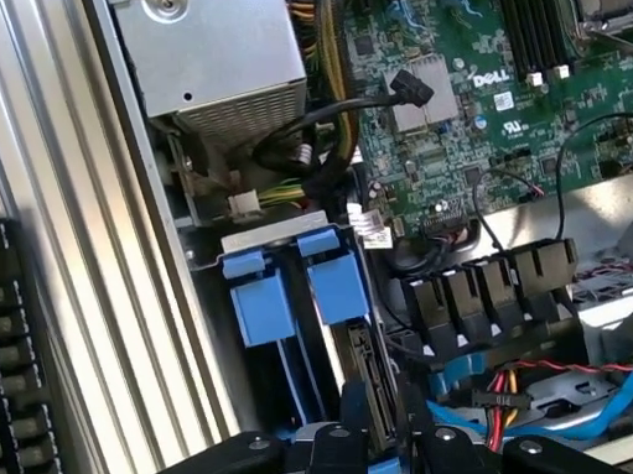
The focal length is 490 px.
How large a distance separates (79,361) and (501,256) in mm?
306

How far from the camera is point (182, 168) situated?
0.216 m

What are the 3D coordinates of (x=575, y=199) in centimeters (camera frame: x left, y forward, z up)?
(-19.9, 36.3, 2.9)

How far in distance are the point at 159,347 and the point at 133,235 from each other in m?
0.084

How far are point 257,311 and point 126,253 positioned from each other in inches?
7.57

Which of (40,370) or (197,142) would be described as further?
(40,370)

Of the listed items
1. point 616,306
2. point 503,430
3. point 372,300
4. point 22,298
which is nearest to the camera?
point 503,430

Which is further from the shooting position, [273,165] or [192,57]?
[273,165]

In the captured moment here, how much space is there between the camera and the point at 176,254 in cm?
18.9

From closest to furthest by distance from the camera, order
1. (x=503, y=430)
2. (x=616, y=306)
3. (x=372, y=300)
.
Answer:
(x=503, y=430)
(x=372, y=300)
(x=616, y=306)

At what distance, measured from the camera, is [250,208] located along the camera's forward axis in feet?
0.846

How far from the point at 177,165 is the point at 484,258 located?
19.1 cm

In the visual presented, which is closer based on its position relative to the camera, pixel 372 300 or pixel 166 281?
pixel 372 300

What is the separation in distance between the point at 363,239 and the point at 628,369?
14.9 centimetres

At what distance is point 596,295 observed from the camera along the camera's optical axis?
0.291 m

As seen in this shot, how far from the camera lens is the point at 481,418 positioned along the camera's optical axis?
251 millimetres

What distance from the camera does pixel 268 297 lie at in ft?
0.675

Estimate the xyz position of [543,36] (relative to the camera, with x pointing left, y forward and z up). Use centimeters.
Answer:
(-16.2, 34.4, 14.3)

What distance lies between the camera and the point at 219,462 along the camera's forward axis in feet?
0.310

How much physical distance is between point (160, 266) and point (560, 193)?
29.3 centimetres

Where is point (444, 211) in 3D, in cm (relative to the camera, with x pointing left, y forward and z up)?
(-9.2, 34.9, 1.9)

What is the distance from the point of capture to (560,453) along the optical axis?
0.096 m

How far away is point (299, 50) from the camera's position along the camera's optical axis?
0.194m
